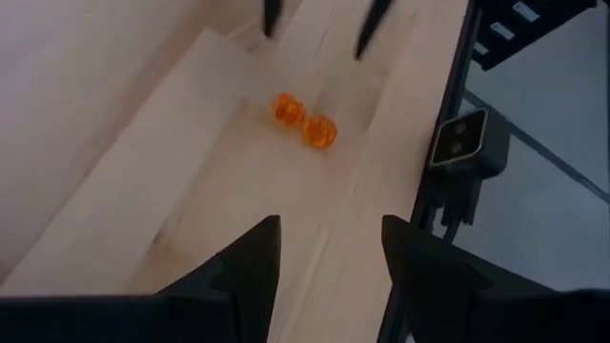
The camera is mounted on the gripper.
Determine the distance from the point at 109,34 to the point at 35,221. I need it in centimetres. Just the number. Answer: 11.7
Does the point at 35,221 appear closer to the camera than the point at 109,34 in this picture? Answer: yes
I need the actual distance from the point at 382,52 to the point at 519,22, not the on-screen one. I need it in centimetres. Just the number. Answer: 42.7
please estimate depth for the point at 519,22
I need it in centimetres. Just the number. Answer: 53.0
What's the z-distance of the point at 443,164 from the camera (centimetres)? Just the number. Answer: 22.9
